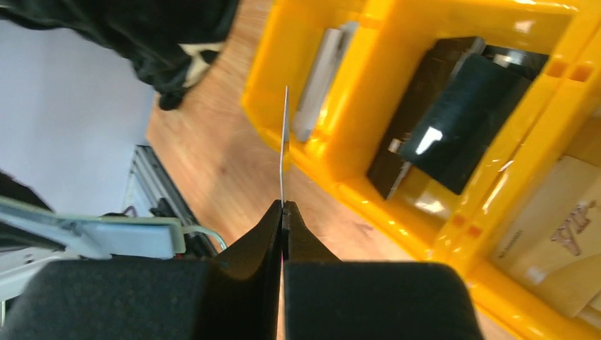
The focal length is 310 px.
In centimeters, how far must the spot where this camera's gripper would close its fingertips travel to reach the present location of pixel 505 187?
11.2

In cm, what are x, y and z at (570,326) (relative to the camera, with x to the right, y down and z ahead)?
(15.6, 9.0, 17.3)

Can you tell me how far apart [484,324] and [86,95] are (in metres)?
0.77

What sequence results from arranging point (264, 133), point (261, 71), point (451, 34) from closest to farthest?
point (451, 34)
point (261, 71)
point (264, 133)

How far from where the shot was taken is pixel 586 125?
0.606 ft

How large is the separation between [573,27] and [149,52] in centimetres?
50.7

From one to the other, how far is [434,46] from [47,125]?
73.3cm

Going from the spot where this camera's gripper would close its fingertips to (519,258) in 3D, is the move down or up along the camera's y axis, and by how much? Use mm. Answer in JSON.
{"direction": "down", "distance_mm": 40}

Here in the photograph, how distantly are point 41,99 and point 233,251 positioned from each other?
722 mm

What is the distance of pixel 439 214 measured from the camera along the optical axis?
24.5 centimetres

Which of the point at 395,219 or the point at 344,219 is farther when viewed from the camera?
the point at 344,219

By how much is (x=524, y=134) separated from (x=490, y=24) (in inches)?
3.29

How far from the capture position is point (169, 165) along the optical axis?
627 mm

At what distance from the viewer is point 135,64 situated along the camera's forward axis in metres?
0.56

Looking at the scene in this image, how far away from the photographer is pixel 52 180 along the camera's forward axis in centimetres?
67.9

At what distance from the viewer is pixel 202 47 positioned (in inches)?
18.91

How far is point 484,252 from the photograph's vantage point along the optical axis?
176mm

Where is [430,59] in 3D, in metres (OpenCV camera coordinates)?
(0.105, -0.086, 0.240)

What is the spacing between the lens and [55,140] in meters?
0.65

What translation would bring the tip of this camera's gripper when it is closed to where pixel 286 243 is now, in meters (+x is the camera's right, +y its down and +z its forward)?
(0.003, 0.004, -0.055)

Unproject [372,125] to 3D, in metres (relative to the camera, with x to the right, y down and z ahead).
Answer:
(0.064, -0.036, 0.260)

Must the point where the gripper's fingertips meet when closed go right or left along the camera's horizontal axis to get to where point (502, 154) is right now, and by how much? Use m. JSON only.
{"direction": "right", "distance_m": 0.111}

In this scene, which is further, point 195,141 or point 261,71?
point 195,141

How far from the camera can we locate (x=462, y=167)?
21.5 cm

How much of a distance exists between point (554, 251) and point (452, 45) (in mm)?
155

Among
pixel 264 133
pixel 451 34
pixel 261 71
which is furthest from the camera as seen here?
pixel 264 133

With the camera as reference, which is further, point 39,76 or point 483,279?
point 39,76
